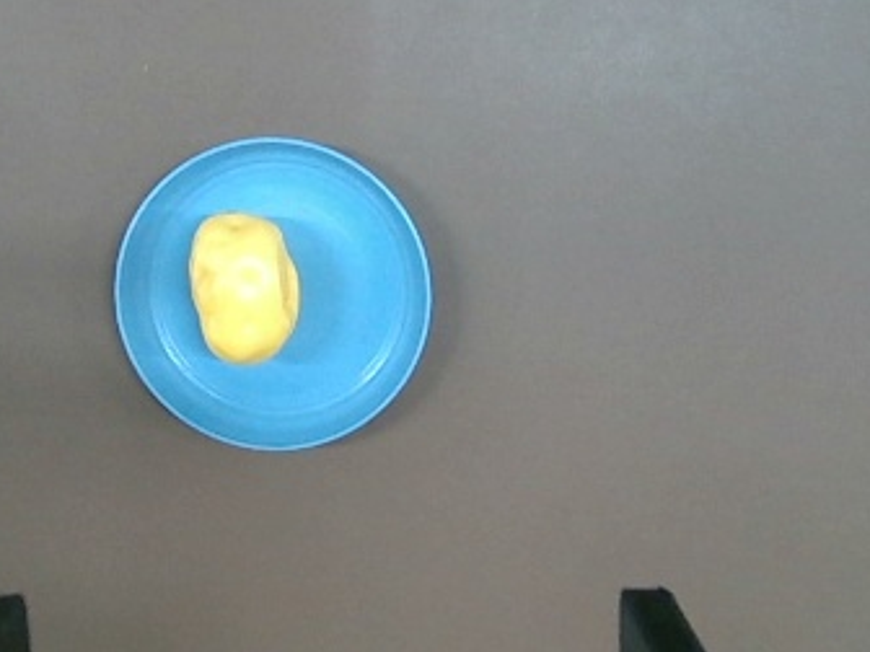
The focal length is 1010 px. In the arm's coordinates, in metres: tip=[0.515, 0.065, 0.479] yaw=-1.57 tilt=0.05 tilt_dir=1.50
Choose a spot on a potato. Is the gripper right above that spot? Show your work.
Potato: pixel (244, 291)
Spot straight below the gripper: (404, 255)
Error right in the image ≈ -0.092 m
Error up in the image ≈ -0.015 m
Image right, in the arm's axes = (cos(yaw), sin(yaw)) = (cos(-1.57), sin(-1.57)) = (0.001, -1.000)
Image up, in the arm's axes = (-sin(yaw), cos(yaw)) = (1.000, 0.001)
Move = error right · image right + error up · image up = -0.092 · (0.001, -1.000) + (-0.015) · (1.000, 0.001) = (-0.015, 0.092) m
Target = tip + move = (0.515, 0.065) + (-0.015, 0.092) = (0.500, 0.157) m
Distance to move = √((-0.015)² + 0.092²) = 0.093 m
Lined up (within 0.02 m)? 0.093 ≥ 0.02, so no
